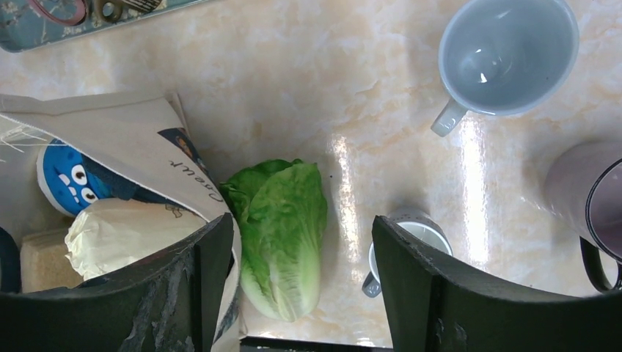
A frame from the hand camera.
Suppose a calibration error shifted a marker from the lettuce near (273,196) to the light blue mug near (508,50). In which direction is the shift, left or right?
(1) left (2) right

(2)

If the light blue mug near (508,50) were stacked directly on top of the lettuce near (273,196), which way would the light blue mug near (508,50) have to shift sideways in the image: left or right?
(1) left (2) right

(1)

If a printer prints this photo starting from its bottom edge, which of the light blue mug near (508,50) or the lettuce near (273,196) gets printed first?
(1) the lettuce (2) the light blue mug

(1)

